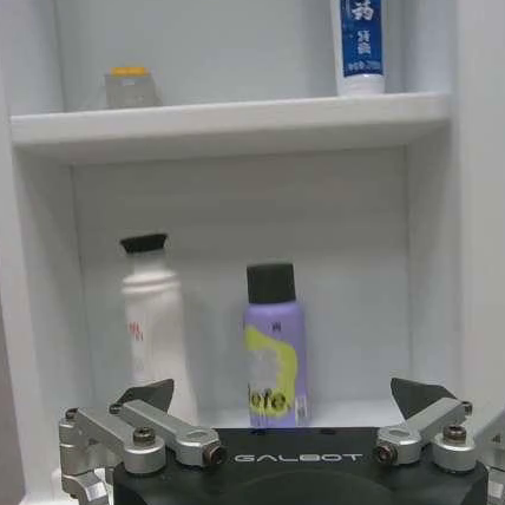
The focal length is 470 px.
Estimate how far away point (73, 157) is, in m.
0.339
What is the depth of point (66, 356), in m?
0.330
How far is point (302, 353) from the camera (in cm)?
32.7
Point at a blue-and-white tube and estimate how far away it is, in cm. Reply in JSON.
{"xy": [360, 43], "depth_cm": 32.9}
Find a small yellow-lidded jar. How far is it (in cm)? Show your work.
Position in the image: (126, 87)
Endpoints: (105, 89), (154, 85)
Size in the image = sqrt((154 - 105)^2 + (89 - 85)^2) = 49 px
Real size: about 3.6 cm
Depth = focal length * real size / size in the image = 470 * 3.6 / 49 = 34.5 cm
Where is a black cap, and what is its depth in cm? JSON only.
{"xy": [270, 283], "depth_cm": 32.4}
